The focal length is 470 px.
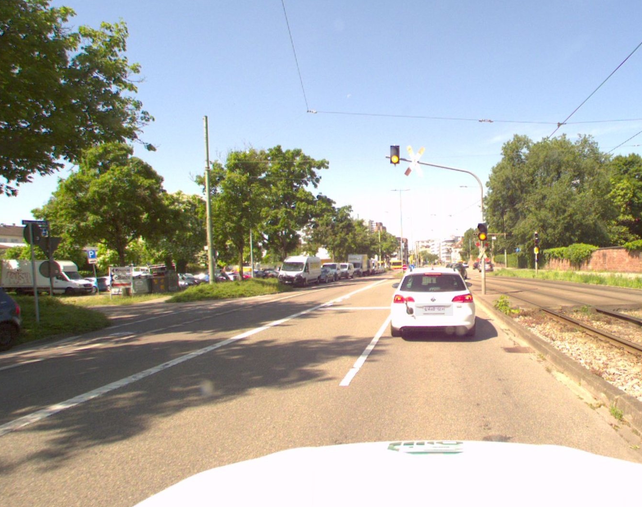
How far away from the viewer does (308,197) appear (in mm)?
40005

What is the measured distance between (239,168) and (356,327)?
977 inches

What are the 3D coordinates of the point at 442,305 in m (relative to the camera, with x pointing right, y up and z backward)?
(2.40, -1.00, -8.80)

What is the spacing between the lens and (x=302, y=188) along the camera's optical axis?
145 ft

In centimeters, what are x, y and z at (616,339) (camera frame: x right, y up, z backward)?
(519, -150, -729)

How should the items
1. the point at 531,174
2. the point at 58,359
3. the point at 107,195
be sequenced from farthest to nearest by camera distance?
the point at 531,174
the point at 107,195
the point at 58,359

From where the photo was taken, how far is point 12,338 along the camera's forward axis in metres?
12.4

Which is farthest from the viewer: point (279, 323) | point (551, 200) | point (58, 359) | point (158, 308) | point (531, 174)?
point (531, 174)

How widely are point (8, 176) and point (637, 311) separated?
1712 centimetres

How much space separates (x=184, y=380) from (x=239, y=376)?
0.68 m

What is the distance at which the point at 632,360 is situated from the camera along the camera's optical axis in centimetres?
607

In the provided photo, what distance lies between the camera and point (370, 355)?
25.6 ft

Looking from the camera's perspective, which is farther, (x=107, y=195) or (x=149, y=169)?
(x=149, y=169)

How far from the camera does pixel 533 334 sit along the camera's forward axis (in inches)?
327

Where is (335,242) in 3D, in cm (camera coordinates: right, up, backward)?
(246, 144, -6274)

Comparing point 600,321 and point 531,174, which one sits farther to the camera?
point 531,174

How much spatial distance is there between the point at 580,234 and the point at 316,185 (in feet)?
111

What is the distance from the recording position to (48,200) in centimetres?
3428

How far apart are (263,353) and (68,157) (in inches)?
437

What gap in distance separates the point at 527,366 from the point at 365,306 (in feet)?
35.4

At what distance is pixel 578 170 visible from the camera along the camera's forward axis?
5479 centimetres

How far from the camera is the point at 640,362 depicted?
5973mm

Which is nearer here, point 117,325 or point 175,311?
point 117,325
